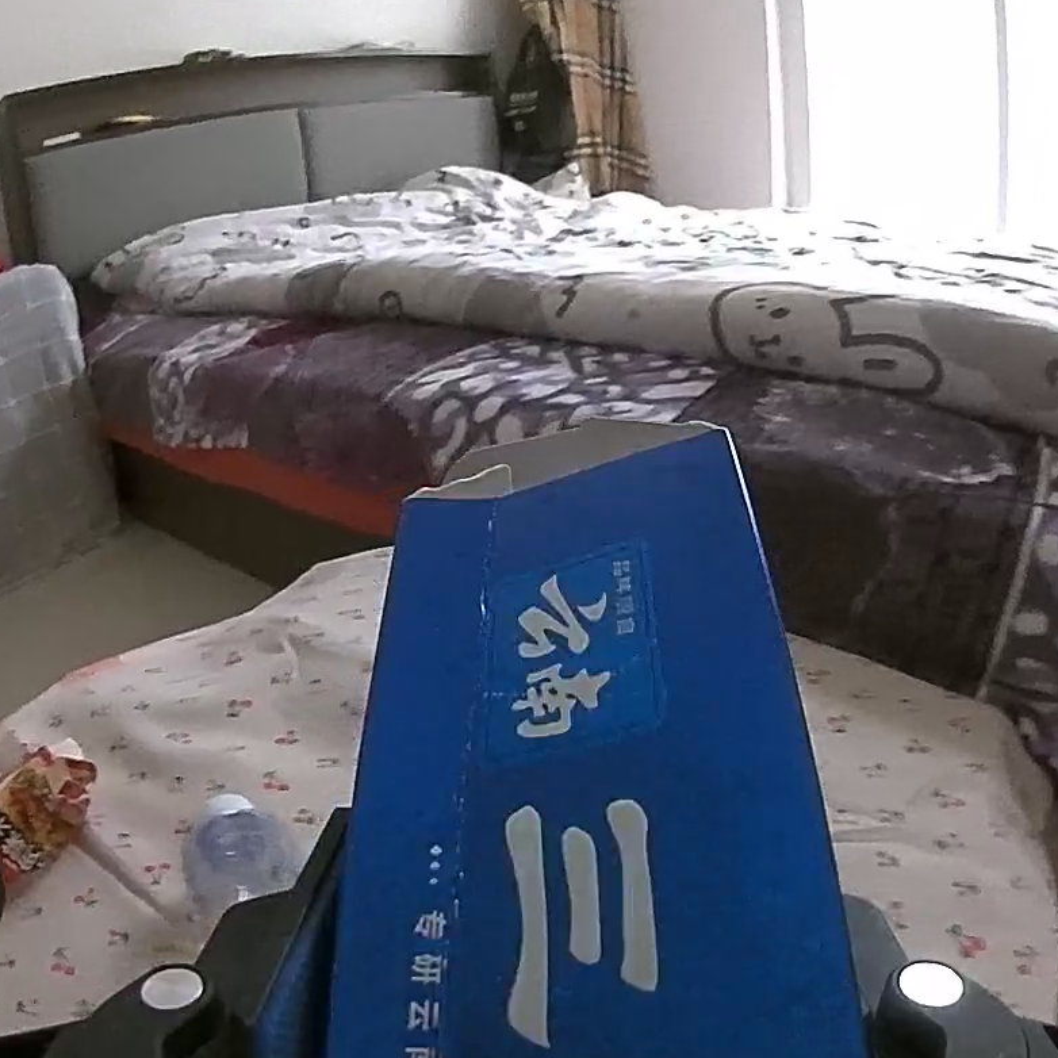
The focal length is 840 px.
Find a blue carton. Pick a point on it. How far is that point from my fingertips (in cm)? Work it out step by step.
Where the fingertips would meet: at (558, 853), depth ~ 12.9 cm
Blue carton: at (594, 1005), depth ~ 7.7 cm
Forward = object depth - fingertip depth = 7.7 - 12.9 = -5.2 cm
Right of the fingertips ~ 0.3 cm
Down from the fingertips ~ 0.2 cm
Total distance = sqrt(forward**2 + right**2 + down**2) = sqrt((-5.2)**2 + 0.3**2 + 0.2**2) = 5.2 cm
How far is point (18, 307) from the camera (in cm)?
110.8
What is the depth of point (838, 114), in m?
2.154
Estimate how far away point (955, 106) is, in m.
1.907
